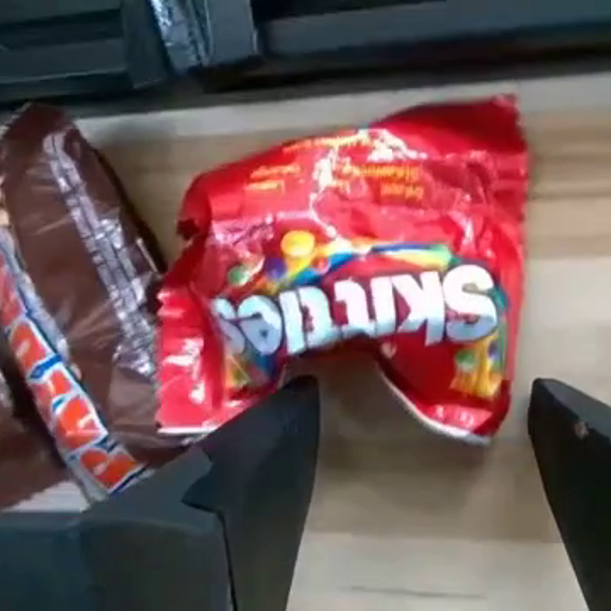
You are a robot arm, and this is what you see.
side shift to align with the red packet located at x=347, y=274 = Left: 1.6 cm
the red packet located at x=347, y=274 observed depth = 9.4 cm
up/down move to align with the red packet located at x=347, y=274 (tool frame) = Up: 2.9 cm
